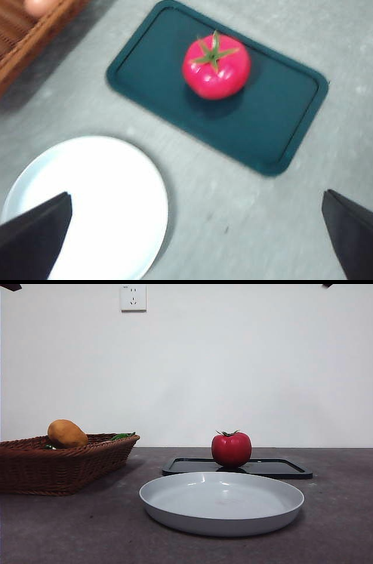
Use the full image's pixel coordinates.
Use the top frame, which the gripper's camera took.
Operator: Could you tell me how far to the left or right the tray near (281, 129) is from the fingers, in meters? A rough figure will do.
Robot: I'd say 0.11 m to the right.
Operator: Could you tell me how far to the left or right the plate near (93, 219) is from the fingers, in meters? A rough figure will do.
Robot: I'd say 0.12 m to the left.
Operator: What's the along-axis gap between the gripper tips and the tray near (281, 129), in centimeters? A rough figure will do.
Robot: Looks like 29 cm.
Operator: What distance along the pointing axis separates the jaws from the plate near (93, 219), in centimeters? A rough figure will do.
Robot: 22 cm along the approach axis.
